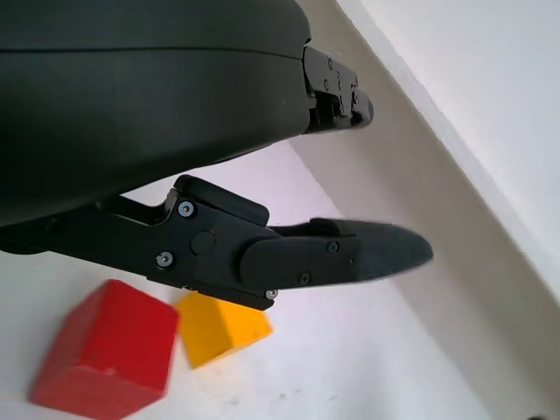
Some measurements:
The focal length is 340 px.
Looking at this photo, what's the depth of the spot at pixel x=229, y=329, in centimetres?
approx. 23.5 cm
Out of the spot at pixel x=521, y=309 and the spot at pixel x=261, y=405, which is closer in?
the spot at pixel x=261, y=405
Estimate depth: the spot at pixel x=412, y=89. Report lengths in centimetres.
approx. 50.5 cm
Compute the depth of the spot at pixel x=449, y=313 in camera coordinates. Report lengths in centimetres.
approx. 59.1 cm
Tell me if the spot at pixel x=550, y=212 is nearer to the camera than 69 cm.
yes
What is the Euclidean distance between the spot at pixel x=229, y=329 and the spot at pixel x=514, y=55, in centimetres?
approx. 52.2 cm
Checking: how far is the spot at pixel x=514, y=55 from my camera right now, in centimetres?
approx. 47.2 cm
